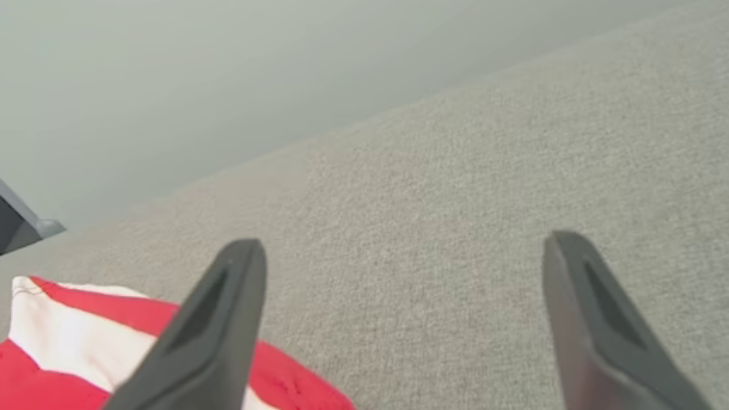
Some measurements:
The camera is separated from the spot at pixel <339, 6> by 69.1 centimeters.
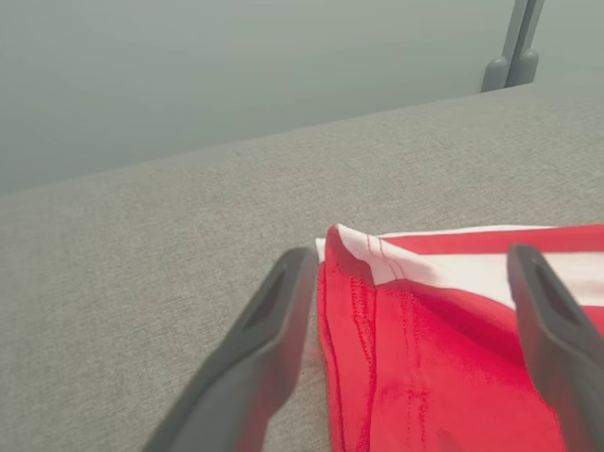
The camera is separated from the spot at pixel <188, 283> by 24.8 centimeters.
